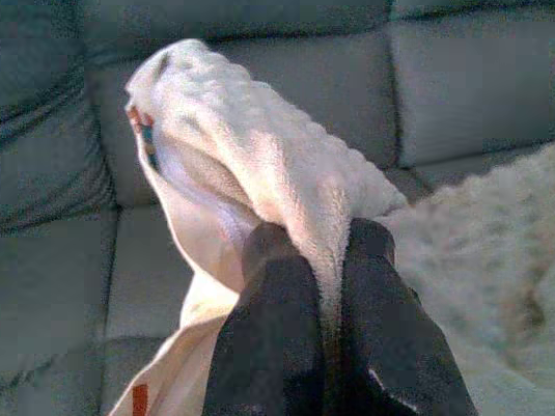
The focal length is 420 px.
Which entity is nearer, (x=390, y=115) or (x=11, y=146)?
(x=11, y=146)

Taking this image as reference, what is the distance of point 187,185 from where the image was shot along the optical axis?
12.4 centimetres

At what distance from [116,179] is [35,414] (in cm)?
41.7

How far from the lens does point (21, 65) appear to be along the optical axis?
25.71 inches

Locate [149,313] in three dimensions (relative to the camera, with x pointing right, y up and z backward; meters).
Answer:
(-0.166, -0.138, -0.550)

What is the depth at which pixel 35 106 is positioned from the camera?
686 millimetres

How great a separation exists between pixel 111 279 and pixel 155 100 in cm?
52.1

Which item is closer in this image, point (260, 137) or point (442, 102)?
point (260, 137)

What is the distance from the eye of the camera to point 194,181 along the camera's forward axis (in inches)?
4.84

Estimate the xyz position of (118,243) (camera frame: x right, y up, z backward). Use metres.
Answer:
(-0.253, -0.057, -0.677)

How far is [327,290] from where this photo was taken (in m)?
0.07

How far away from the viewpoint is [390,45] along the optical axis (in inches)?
32.30

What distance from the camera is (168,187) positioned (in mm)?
126

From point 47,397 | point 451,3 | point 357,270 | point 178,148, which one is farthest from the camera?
point 451,3

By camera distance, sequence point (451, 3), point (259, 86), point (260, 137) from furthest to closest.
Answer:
point (451, 3), point (259, 86), point (260, 137)

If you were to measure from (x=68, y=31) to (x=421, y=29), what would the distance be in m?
0.63

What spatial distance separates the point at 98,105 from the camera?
740mm

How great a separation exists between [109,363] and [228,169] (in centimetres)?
46.1

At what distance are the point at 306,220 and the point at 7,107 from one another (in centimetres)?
73.4

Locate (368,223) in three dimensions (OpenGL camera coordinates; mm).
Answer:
(18, -3, -84)

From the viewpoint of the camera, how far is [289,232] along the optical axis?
8.1cm

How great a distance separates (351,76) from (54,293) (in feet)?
2.03

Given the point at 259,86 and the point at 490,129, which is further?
the point at 490,129
